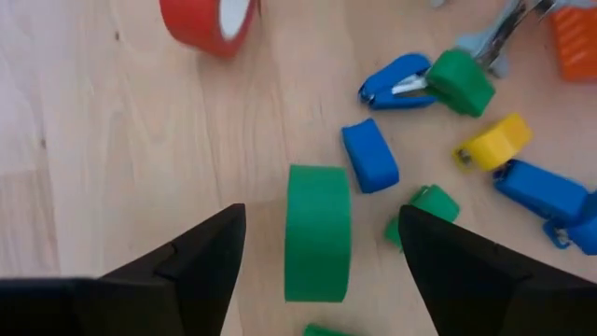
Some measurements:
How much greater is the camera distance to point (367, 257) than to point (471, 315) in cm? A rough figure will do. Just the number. 10
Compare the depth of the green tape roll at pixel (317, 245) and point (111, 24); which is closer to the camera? green tape roll at pixel (317, 245)
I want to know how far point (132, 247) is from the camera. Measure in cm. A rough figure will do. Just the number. 17
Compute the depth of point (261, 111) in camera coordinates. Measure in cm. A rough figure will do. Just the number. 17
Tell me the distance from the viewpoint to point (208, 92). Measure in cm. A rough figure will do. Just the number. 17
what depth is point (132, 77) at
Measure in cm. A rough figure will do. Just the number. 18
